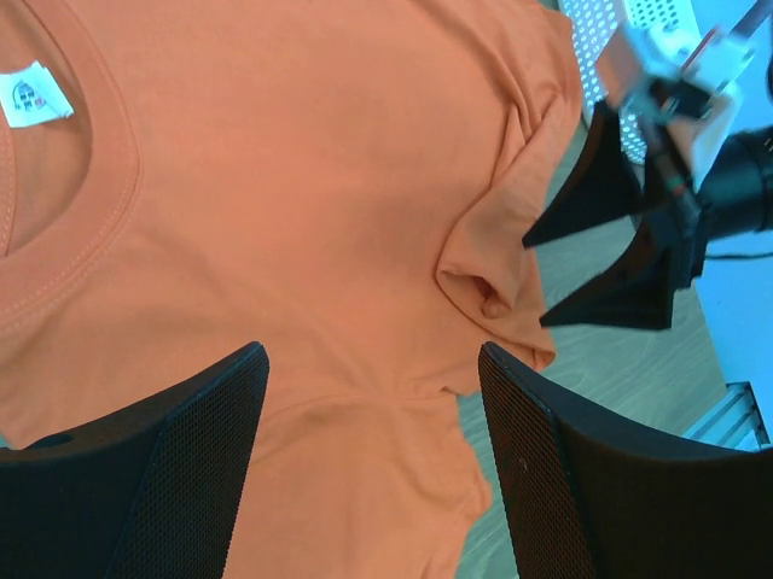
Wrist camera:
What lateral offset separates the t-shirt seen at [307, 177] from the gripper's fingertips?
Left by 0.046 metres.

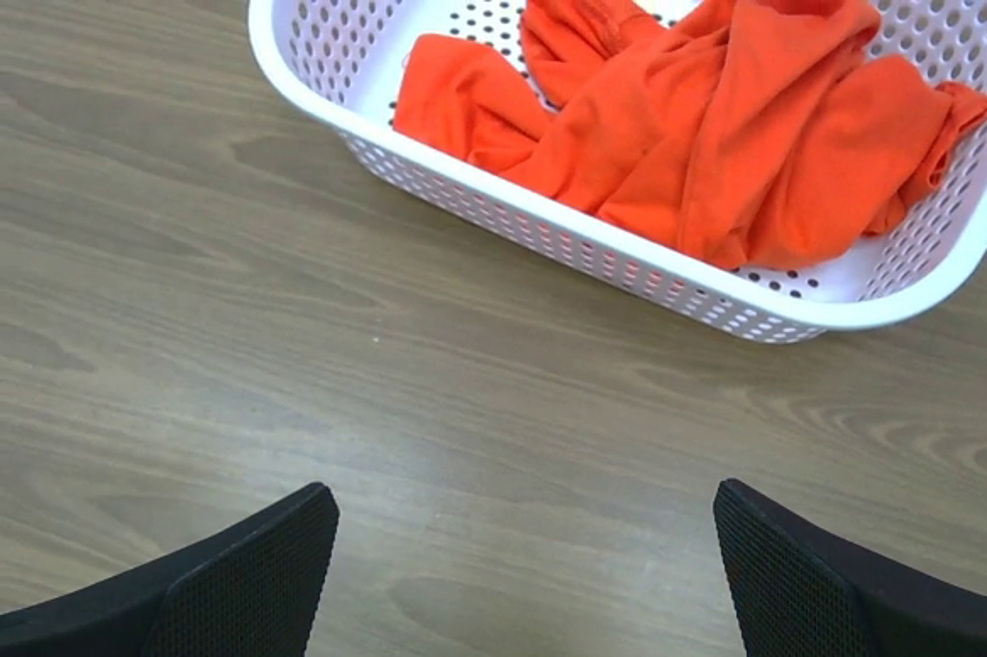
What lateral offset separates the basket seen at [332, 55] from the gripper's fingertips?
Left by 0.110 metres.

